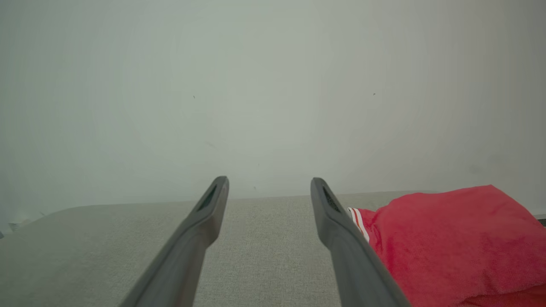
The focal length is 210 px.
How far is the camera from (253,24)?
357mm

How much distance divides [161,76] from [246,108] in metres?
0.161

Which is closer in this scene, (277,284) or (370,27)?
(277,284)

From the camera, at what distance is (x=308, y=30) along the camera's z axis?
0.369 meters

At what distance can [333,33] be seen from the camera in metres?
0.370

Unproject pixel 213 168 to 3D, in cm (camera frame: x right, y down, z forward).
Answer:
(-12.6, 3.4, 45.1)

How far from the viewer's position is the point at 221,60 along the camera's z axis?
0.372 metres

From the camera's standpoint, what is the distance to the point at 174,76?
373mm

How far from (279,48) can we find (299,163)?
0.231 meters

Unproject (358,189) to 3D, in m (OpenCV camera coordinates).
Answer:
(0.198, 0.085, 0.481)

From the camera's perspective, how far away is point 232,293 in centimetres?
25.4

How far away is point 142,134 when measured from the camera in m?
0.412

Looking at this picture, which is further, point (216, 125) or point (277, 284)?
point (216, 125)

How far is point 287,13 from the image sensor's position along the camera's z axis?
0.357 m

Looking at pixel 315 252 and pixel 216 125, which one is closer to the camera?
pixel 315 252

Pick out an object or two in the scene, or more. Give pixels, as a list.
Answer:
- red mound (448, 243)

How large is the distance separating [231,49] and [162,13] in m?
0.122

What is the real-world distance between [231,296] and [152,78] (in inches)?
14.45
